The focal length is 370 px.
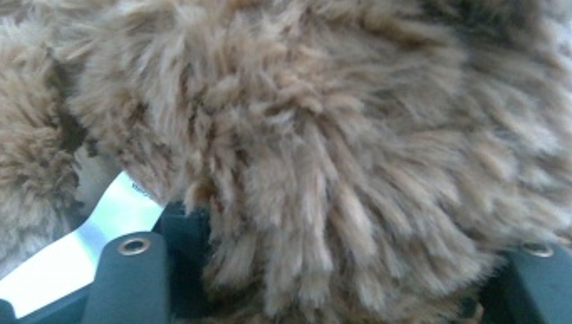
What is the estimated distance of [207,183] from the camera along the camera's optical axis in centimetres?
7.7

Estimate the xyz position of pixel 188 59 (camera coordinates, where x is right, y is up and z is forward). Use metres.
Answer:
(-0.021, 0.022, 0.078)

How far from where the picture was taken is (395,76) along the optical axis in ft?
0.23

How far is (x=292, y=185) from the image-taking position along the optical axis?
0.234ft

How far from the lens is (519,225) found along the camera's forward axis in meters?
0.07

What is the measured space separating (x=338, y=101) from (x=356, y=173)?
14mm

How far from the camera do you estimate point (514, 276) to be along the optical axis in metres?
0.07

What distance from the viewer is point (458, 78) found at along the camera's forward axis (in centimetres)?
7.0

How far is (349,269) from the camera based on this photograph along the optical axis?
0.07 m

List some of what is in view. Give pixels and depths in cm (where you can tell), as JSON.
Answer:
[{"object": "white tag", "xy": [104, 229]}, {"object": "brown plush toy", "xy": [344, 128], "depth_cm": 7.0}]

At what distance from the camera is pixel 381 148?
0.232ft

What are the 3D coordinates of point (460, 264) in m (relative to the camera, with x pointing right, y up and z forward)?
(0.033, -0.019, 0.070)

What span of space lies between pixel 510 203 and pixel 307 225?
38mm
